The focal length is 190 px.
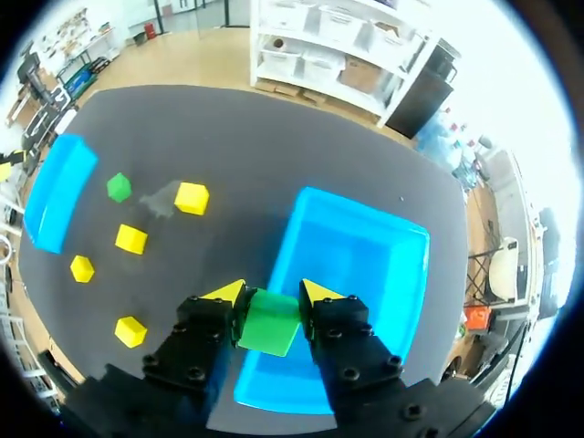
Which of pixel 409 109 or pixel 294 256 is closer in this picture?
pixel 294 256

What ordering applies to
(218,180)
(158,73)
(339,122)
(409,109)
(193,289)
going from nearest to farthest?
(193,289) < (218,180) < (339,122) < (409,109) < (158,73)

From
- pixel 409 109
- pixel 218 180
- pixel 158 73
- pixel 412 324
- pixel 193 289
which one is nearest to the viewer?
pixel 412 324

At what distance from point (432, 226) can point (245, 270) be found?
1.051 feet

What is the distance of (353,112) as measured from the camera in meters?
1.30

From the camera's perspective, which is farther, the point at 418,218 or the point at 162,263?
the point at 418,218

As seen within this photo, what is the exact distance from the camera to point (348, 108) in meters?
1.31

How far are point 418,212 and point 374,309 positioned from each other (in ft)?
0.60

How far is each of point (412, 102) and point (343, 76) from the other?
56.1 centimetres

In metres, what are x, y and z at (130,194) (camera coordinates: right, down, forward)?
(-0.237, -0.029, 0.236)

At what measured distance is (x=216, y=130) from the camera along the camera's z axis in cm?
28.5

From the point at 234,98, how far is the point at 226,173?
6.85 inches

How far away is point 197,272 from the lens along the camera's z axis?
214mm

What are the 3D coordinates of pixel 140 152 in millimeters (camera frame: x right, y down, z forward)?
(-244, -106, 262)

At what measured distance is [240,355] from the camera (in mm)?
184

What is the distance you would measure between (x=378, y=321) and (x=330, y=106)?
1.49 metres

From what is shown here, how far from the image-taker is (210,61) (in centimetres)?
146.3

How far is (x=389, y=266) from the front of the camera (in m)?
0.23

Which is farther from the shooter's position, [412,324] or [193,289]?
[193,289]

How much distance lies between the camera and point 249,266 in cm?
22.3

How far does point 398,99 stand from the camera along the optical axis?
1.00 meters

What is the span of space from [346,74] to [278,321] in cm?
156.3

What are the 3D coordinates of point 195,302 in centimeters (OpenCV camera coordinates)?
(-4.0, 4.2, 7.7)
